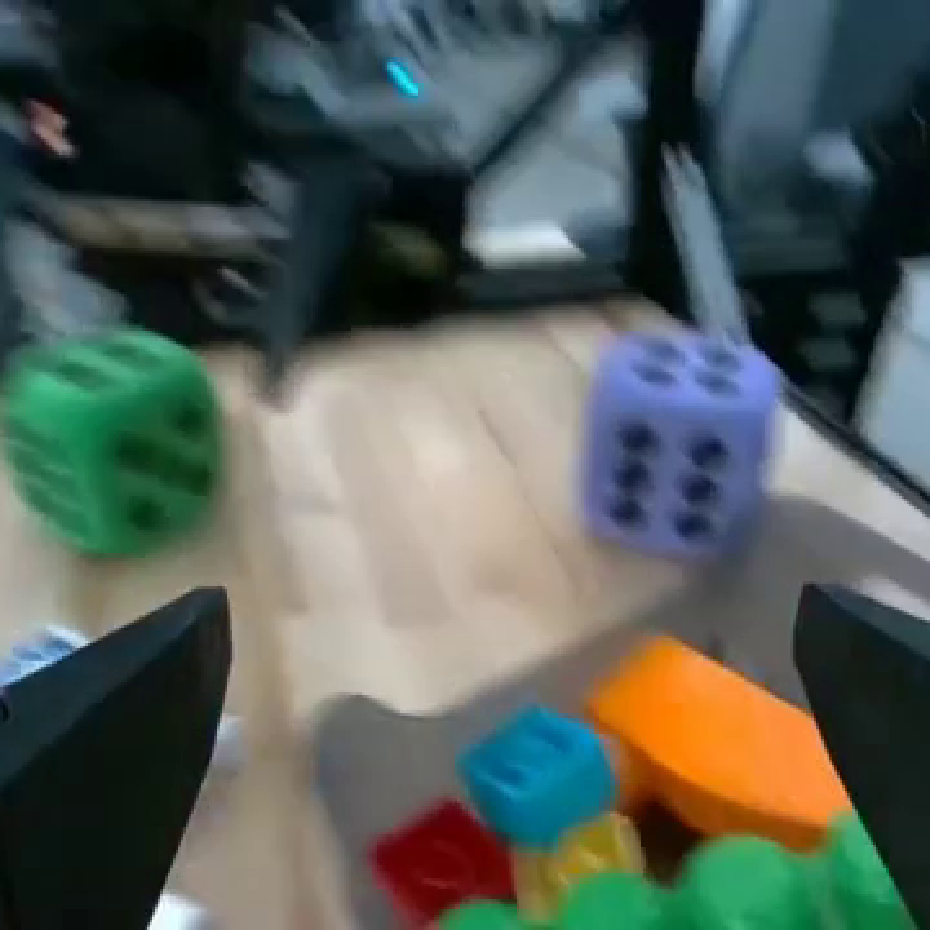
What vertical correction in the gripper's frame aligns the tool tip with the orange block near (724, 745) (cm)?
Down 10.0 cm
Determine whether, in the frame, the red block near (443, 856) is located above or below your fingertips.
Below
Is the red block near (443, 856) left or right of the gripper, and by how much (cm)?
Left 1.0 cm
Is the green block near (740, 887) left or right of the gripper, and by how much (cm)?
Right 5.7 cm
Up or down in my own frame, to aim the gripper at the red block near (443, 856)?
Down
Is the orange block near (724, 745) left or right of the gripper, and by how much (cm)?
Right 7.1 cm
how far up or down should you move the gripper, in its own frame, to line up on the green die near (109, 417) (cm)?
Down 4.4 cm
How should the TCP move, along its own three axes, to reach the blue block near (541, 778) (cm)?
Right 1.7 cm / down 10.2 cm / forward 9.0 cm
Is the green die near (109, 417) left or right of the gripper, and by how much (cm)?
Left 15.3 cm
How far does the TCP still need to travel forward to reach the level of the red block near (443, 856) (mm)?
96 mm
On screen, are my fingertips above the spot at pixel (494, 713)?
Yes
